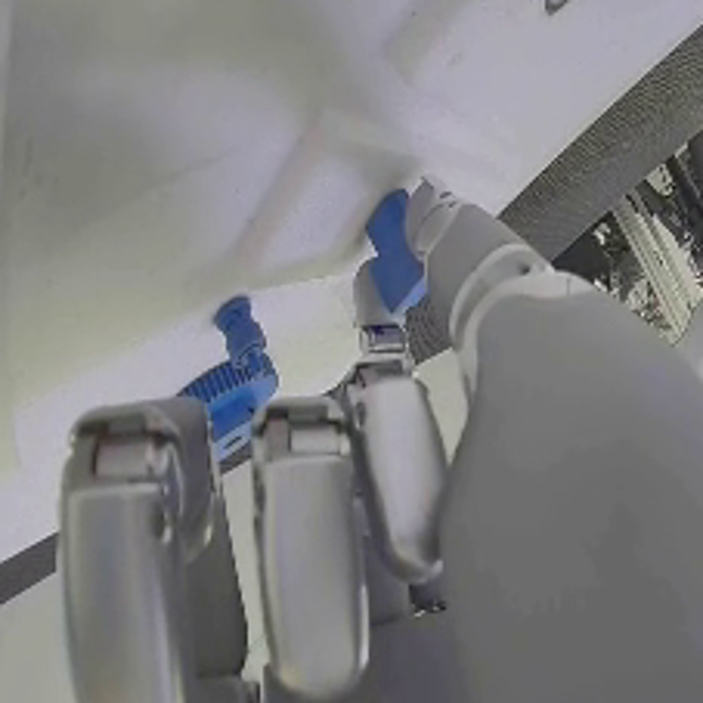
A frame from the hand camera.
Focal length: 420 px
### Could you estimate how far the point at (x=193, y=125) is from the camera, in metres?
~0.078m

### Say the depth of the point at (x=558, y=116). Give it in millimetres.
~155mm

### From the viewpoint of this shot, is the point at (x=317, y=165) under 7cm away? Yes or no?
no

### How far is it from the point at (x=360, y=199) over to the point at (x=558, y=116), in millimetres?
~97mm

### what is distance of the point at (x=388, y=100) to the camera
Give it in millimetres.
~101mm

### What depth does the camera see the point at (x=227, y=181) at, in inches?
~3.8in

